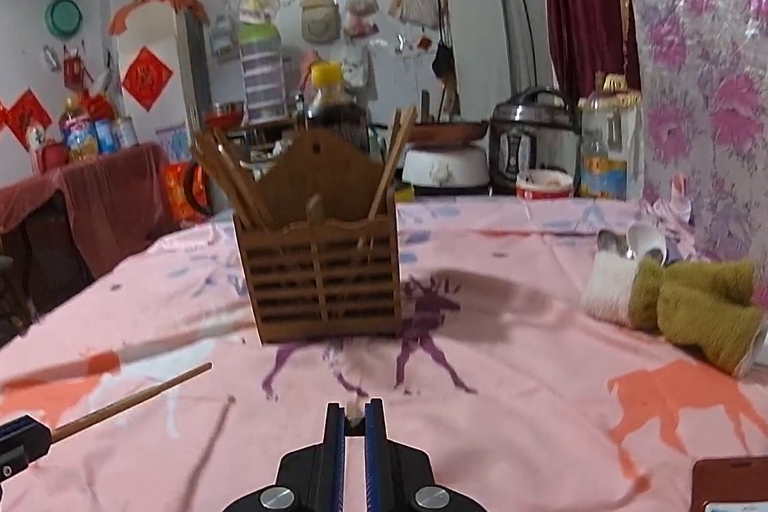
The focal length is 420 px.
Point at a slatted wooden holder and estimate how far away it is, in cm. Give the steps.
Pixel: (322, 275)
Edge pixels: (310, 131), (322, 338)
Size in pixels = sqrt((322 - 310)**2 + (338 - 131)**2) = 207 px
True size ~ 20.1 cm
Distance from the camera = focal length * true size / size in pixels = 420 * 20.1 / 207 = 40.8 cm
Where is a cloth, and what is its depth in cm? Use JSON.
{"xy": [113, 194], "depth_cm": 174.5}
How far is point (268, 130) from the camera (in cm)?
218.5
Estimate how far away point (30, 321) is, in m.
1.79
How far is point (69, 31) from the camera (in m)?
2.08
